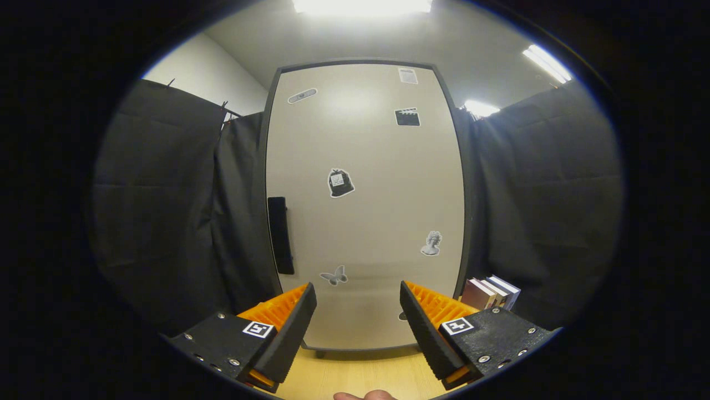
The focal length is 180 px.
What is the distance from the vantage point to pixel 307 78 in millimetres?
269

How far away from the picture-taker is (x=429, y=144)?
0.274m

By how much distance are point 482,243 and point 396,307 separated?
847mm

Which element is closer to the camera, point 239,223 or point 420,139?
point 420,139

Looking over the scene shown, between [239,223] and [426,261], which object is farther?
[239,223]

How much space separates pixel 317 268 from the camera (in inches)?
11.12

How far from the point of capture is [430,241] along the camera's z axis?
0.285m

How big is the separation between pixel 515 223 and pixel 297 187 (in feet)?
3.309

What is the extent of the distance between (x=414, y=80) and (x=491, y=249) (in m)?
0.988

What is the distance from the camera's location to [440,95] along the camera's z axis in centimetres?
26.6

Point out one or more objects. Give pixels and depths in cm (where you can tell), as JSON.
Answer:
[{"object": "dark vertical handle", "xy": [280, 234], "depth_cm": 26.1}, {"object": "cabinet door", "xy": [366, 205], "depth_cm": 28.0}, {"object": "butterfly", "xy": [335, 278], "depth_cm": 28.4}, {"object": "wooden bench", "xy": [360, 372]}, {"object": "bust", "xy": [431, 244], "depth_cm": 28.5}]

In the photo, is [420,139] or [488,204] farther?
[488,204]

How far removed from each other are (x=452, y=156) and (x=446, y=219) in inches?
4.97

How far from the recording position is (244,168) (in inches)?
36.06

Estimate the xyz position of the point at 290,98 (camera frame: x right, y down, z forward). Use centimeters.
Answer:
(-13.3, -23.8, 27.1)

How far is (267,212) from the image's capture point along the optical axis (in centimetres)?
27.0

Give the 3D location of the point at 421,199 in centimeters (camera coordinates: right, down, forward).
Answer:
(10.0, -1.5, 28.0)

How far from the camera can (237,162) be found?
0.907 meters
